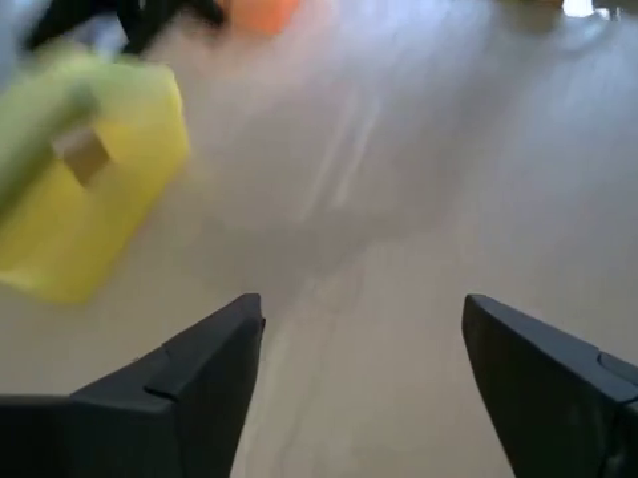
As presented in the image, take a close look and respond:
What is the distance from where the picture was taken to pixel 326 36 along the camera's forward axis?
0.44 metres

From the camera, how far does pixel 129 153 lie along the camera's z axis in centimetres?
29.3

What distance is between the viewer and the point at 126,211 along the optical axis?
0.31 meters

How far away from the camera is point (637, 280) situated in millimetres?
285

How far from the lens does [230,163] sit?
35.6 centimetres

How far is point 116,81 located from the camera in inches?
13.67

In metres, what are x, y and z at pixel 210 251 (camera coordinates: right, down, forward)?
(-0.079, 0.009, 0.312)

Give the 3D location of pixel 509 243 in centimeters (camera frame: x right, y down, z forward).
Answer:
(13.4, 0.3, 30.4)

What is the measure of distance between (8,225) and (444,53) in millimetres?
410

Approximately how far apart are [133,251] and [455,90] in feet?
1.00

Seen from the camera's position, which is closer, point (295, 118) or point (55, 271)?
point (55, 271)

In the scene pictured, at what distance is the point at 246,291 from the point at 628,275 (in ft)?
0.84

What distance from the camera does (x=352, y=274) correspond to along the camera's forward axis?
0.975ft

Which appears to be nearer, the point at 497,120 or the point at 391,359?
the point at 391,359

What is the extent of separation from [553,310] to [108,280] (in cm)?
30.2

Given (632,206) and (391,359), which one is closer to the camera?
(391,359)

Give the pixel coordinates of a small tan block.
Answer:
[87, 153]

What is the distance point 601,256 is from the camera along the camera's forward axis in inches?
11.62
